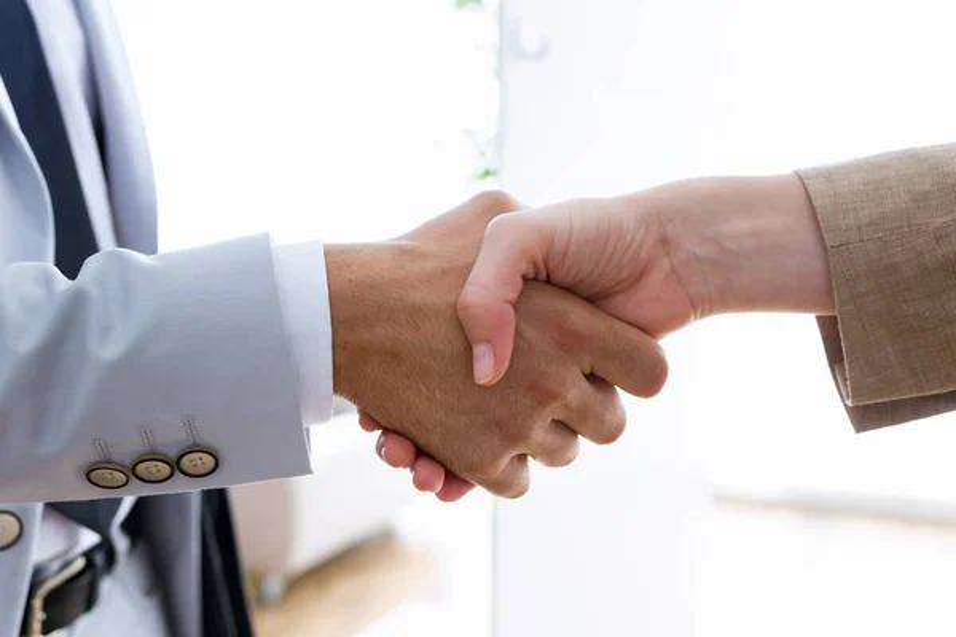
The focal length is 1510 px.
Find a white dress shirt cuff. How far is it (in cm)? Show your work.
Position in the image: (308, 324)
Edge pixels: (297, 244), (319, 422)
Span in the image = √((319 − 297)² + (422 − 244)²) = 179 px
True span ≈ 7.0 cm
Distance = focal length × true span ÷ span in the image = 1510 × 7.0 ÷ 179 = 59.1 cm
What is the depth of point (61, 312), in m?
0.538
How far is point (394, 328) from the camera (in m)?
0.625
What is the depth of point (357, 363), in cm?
61.8
